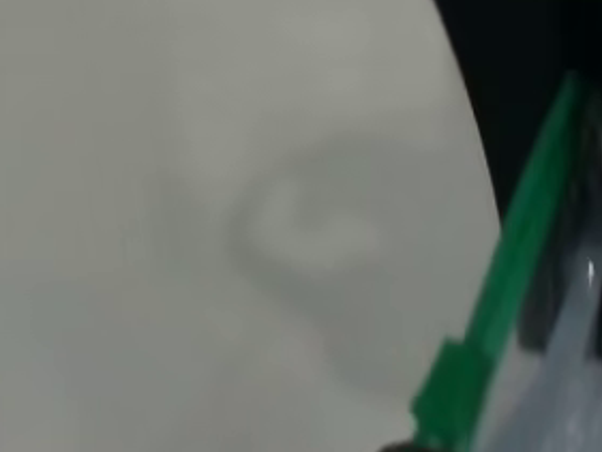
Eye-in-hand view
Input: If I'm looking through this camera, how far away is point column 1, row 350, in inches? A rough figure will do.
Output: Roughly 15 in.
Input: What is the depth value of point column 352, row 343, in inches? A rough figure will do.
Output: I'd say 14 in.
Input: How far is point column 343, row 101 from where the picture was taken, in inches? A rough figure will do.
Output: It's about 15 in away.
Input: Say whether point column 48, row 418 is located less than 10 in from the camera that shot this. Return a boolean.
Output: False
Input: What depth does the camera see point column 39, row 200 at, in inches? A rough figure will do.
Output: It's roughly 15 in from the lens.
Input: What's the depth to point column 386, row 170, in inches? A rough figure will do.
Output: 15 in, roughly.
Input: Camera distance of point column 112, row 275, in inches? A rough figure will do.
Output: It's 15 in away.
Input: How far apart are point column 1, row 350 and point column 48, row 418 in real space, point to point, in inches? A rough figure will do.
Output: 1 in or so.
